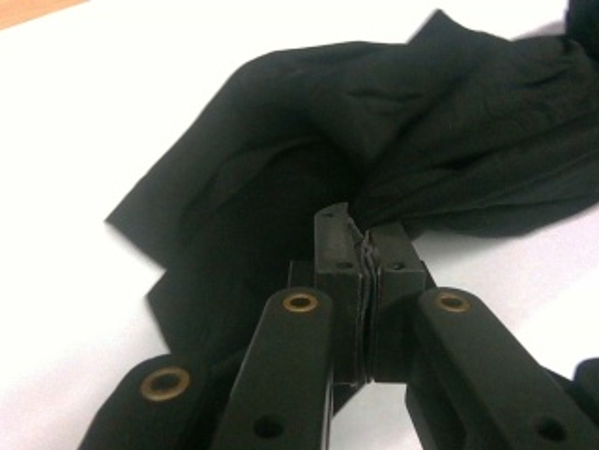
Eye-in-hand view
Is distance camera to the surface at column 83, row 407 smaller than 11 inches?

Yes.

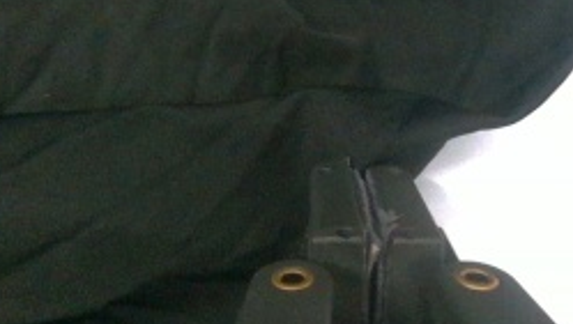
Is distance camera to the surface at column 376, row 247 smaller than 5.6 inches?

Yes.

